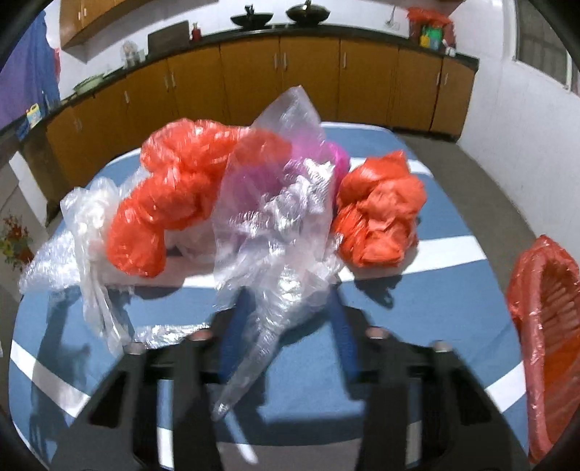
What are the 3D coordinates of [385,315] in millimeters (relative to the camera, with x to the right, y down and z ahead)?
(61, 51, 127)

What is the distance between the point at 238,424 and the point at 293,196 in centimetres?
13.5

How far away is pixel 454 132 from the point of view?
136.9 cm

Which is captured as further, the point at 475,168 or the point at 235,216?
the point at 475,168

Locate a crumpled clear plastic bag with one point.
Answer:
(283, 203)

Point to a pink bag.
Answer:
[337, 156]

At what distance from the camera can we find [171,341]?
11.7 centimetres

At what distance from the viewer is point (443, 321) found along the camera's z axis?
0.12 metres

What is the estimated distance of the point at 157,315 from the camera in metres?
0.13

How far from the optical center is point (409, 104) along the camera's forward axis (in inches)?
49.56

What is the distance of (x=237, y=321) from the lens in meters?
0.09

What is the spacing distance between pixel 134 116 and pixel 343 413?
1956 millimetres

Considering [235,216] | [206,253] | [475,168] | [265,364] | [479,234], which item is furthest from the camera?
[475,168]

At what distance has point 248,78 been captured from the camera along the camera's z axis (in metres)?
1.16

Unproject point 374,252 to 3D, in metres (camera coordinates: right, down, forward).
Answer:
(0.047, 0.009, 0.119)

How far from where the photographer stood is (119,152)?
1425mm

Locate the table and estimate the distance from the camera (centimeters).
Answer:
(417, 326), 11.9 centimeters

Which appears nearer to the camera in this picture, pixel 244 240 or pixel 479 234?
pixel 244 240

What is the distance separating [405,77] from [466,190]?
87.2 centimetres

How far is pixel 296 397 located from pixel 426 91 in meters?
1.85
